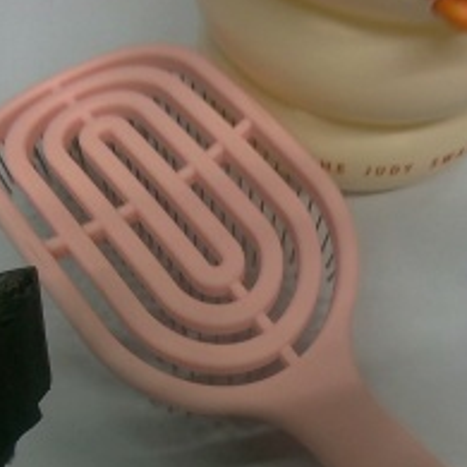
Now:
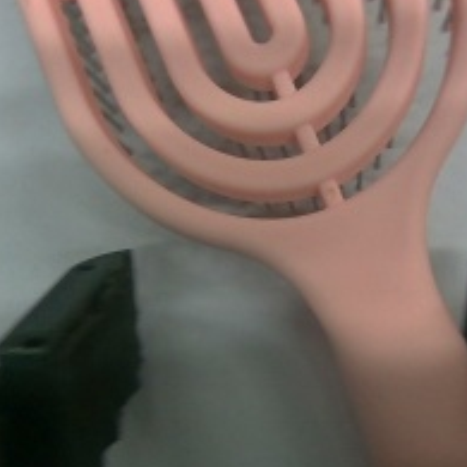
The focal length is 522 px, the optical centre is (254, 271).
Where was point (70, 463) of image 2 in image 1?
on the gripper
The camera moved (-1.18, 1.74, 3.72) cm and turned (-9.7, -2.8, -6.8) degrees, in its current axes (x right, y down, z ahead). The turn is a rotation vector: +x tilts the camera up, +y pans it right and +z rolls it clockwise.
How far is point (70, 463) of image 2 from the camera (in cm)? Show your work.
Same point in image 1: it moves with the camera, so can't triangulate
Depth ≈ 6.7 cm
